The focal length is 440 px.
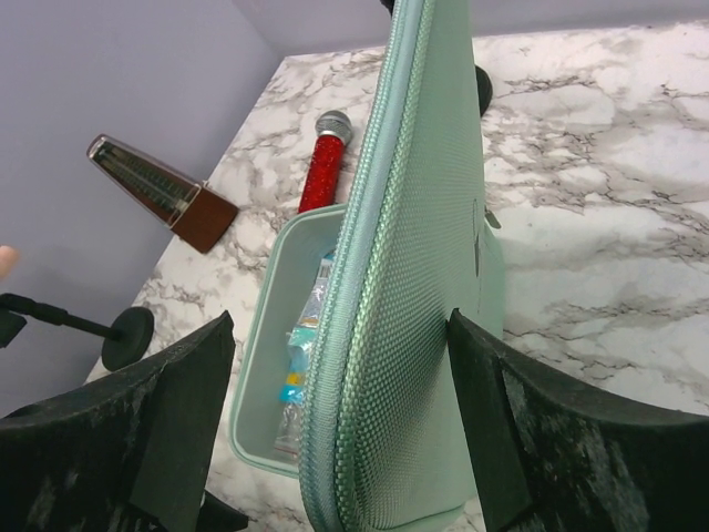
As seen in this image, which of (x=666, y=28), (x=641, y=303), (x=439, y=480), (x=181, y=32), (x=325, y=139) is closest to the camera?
(x=439, y=480)

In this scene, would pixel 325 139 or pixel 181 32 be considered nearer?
pixel 325 139

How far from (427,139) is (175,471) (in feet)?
0.373

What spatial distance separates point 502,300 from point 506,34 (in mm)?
370

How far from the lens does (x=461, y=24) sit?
172 millimetres

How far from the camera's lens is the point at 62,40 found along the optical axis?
1.990ft

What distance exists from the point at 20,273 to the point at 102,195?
0.163m

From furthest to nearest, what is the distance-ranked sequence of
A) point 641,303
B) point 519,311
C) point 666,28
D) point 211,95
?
point 211,95, point 666,28, point 519,311, point 641,303

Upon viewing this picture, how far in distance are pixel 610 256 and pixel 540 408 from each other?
1.145 feet

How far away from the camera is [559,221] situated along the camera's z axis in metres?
0.407

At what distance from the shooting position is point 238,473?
1.554ft

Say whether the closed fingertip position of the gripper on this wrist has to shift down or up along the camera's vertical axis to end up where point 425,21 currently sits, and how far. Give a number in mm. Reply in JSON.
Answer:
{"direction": "up", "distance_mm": 97}

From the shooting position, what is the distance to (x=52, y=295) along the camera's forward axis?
2.215 feet

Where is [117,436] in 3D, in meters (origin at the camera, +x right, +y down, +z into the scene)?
(-0.043, 0.030, 0.078)

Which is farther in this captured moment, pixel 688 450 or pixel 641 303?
pixel 641 303

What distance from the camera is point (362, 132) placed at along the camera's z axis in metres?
0.614

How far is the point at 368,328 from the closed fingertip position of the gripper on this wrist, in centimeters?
4.5

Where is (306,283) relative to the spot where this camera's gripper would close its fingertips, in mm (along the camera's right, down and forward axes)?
(-51, -3, 340)

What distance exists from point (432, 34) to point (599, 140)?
35.7cm

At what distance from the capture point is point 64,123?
0.632 m

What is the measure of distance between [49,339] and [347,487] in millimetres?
773

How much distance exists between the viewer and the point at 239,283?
612 mm

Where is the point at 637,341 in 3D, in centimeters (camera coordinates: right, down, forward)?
(21.6, 5.7, 33.2)

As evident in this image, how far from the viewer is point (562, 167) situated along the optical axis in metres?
0.429

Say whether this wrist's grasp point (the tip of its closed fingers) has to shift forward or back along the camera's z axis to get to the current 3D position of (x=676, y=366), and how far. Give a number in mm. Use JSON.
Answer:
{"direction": "forward", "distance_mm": 165}

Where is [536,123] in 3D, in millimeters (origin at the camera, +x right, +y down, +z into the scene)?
(194, -157, 468)

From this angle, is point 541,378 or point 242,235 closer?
point 541,378
